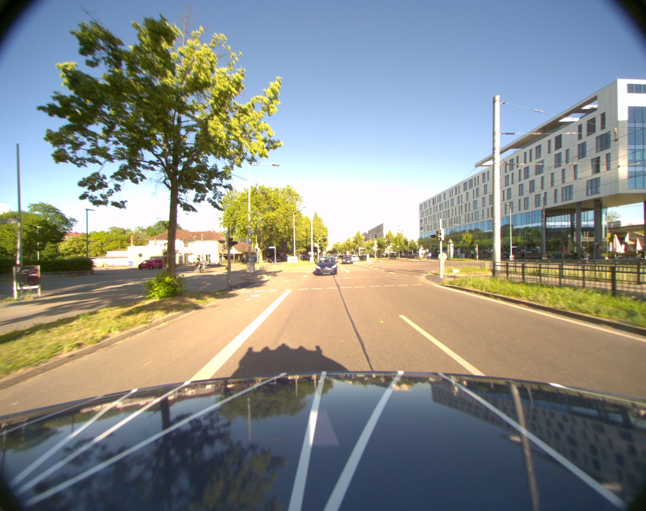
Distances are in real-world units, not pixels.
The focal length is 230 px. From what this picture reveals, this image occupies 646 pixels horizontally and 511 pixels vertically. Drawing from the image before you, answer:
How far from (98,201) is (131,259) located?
60.5 m

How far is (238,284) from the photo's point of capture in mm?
14887

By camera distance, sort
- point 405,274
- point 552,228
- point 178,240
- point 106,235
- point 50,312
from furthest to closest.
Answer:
point 106,235 → point 178,240 → point 552,228 → point 405,274 → point 50,312

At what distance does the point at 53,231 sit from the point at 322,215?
144 feet

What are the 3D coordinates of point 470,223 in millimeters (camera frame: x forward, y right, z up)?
(71869, 46374, 10828)

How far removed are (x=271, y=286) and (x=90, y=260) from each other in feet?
67.0

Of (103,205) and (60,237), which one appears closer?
(103,205)

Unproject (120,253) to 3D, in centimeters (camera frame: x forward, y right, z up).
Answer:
(7310, -6584, 149)

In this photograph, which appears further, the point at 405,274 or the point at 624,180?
the point at 624,180

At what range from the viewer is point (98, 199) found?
7.36m

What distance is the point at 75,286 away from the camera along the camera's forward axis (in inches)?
539

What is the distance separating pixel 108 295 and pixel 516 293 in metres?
16.4

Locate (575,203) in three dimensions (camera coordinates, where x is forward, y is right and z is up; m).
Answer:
(42.10, 46.64, 10.05)

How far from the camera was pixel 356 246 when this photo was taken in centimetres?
7335

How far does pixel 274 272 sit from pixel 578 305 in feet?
72.6

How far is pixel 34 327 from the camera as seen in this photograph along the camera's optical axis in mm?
5409

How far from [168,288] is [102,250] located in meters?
98.4

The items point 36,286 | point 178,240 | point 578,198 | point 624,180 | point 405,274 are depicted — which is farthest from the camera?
point 178,240

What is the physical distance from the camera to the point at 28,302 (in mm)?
8359

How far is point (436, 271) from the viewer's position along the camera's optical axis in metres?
19.2

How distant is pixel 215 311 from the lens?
24.7 ft

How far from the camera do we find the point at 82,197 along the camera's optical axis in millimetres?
6966

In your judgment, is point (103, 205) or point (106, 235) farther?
point (106, 235)
